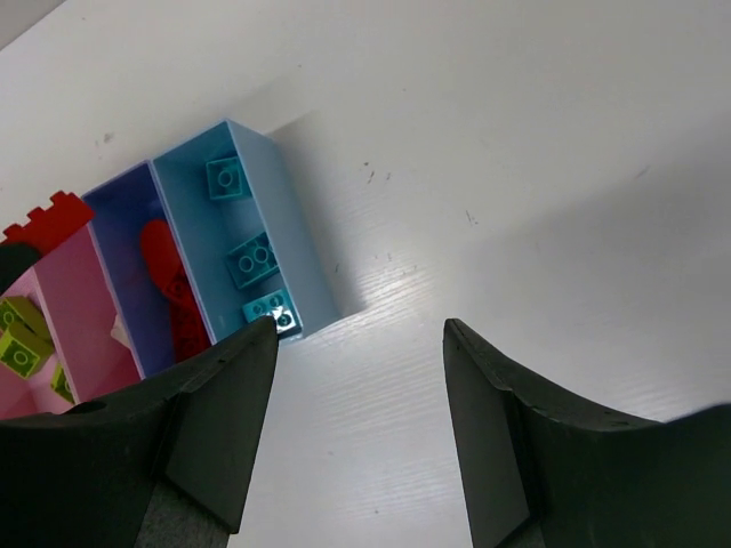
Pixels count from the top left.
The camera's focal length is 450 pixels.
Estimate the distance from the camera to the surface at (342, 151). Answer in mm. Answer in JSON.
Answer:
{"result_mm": 370}
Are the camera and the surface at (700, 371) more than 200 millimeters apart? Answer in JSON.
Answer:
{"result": true}
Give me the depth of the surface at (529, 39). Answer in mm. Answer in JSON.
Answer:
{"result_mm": 326}
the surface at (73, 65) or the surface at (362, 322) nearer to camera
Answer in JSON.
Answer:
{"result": "surface at (362, 322)"}
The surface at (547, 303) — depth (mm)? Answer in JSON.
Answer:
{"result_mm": 332}
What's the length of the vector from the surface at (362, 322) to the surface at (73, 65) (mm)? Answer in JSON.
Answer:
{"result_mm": 389}
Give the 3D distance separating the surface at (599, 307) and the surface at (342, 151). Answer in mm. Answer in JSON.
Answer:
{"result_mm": 232}
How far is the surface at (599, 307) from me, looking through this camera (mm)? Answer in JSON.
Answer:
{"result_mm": 323}
